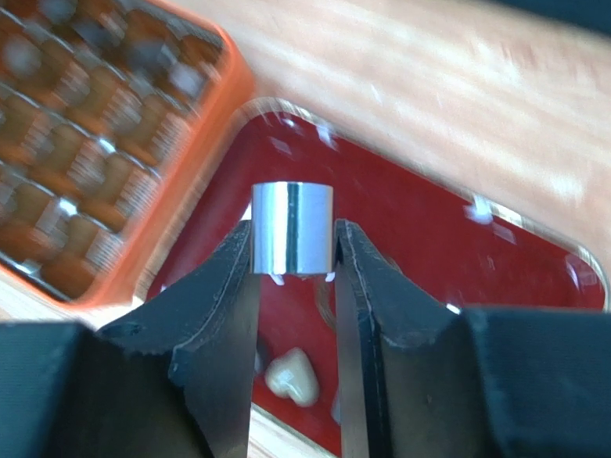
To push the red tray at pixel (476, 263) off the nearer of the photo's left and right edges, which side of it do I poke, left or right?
left

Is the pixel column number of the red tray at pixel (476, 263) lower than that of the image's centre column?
no

